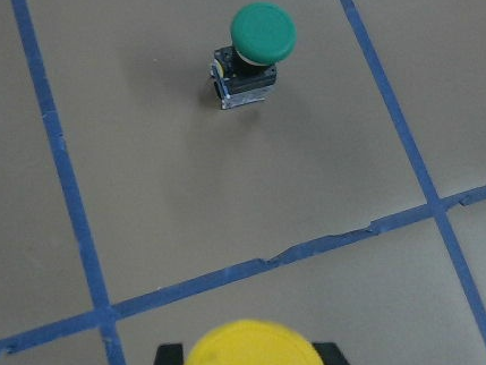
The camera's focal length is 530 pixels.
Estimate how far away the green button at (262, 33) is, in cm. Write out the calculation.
Real size ≈ 3.7 cm
Opposite edges: (231, 33), (295, 33)
Size in pixels = 295 - 231 = 64 px
Depth = focal length * real size / size in pixels = 530 * 3.7 / 64 = 30.6 cm
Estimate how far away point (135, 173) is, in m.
0.348
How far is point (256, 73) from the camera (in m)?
0.327
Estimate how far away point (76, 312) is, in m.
0.322
